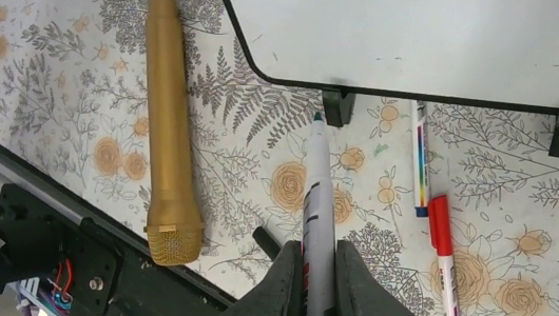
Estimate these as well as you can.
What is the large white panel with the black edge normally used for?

It is normally used for writing or drawing on with dry-erase markers.

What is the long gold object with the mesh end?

A microphone

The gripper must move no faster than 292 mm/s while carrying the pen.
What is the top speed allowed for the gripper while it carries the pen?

292 mm/s

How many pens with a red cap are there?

One

Tell me the distance between the point at (270,16) and the whiteboard near (504,10). [centimetres]

14.8 cm.

